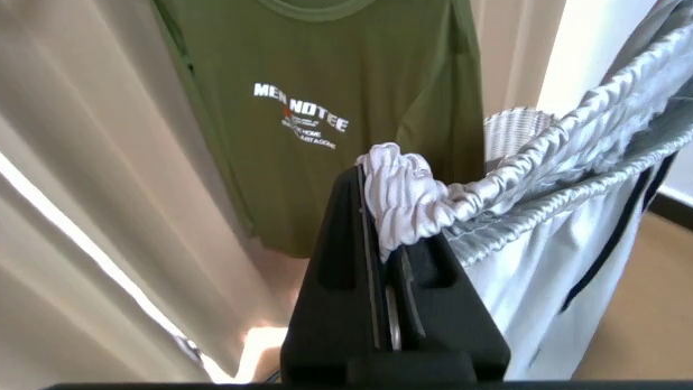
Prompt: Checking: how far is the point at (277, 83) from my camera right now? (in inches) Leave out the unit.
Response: 20.3

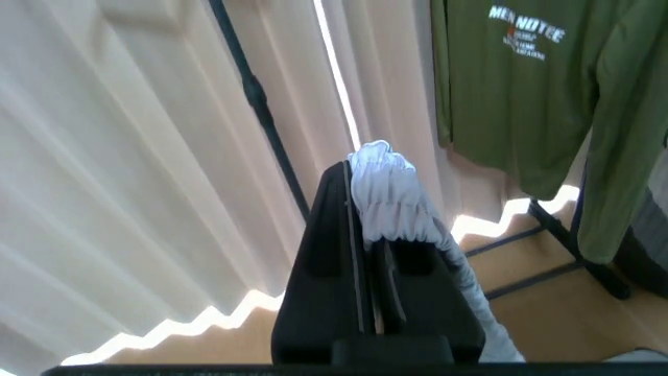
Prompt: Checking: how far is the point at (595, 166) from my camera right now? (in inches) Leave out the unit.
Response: 26.1

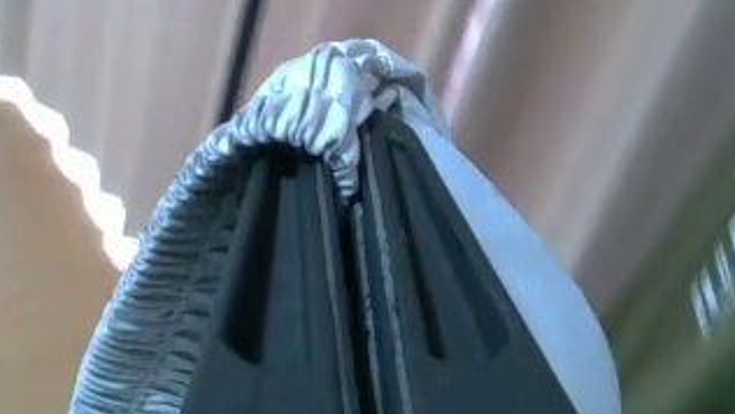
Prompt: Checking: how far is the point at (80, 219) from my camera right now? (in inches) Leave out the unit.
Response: 56.0

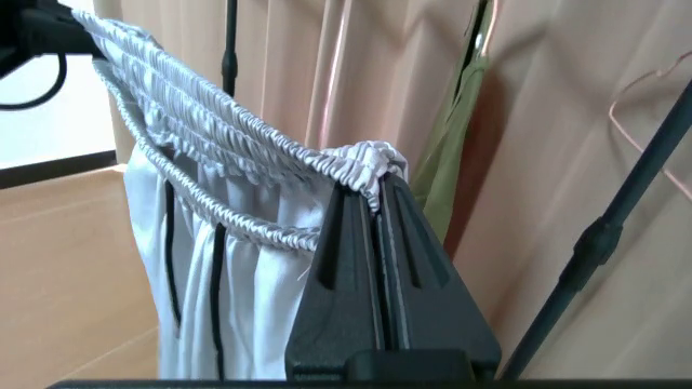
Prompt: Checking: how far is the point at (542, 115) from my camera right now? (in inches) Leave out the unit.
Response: 21.3

